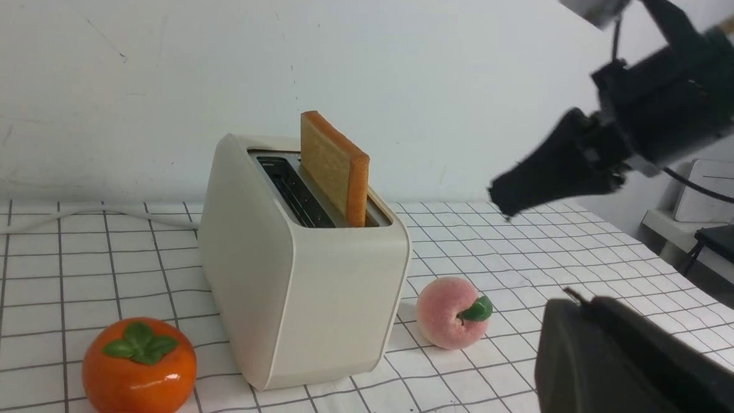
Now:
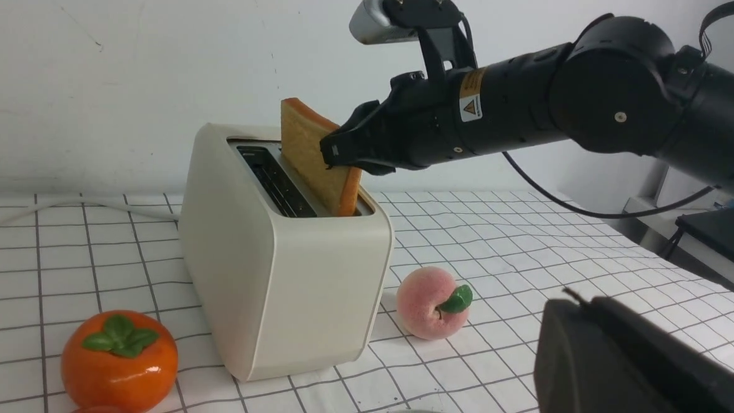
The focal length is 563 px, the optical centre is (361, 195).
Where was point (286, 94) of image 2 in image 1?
[305, 106]
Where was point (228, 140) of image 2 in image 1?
[248, 150]
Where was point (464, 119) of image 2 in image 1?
moved
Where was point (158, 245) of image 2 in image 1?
[178, 253]
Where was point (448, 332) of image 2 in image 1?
[468, 340]
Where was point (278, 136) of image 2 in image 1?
[297, 147]
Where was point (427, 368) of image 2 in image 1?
[443, 380]
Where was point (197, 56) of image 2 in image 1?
[217, 68]
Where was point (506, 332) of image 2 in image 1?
[522, 346]
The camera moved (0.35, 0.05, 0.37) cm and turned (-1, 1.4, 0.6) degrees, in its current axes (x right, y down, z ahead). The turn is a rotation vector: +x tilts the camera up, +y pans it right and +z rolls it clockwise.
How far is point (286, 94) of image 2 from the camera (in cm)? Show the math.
Match in image 1: (305, 106)
Lens distortion: small
Without the rotation = (305, 106) rotated by (1, -1.4, -0.6) degrees = (290, 96)
Shift in x = 290 - 286 = 4 px, too small to triangulate
Depth by eye ≈ 76.6 cm
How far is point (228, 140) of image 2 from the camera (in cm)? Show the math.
Match in image 1: (248, 150)
Lens distortion: small
Without the rotation = (248, 150) rotated by (1, -1.4, -0.6) degrees = (233, 141)
Shift in x = 233 - 228 = 5 px, too small to triangulate
Depth by eye ≈ 54.0 cm
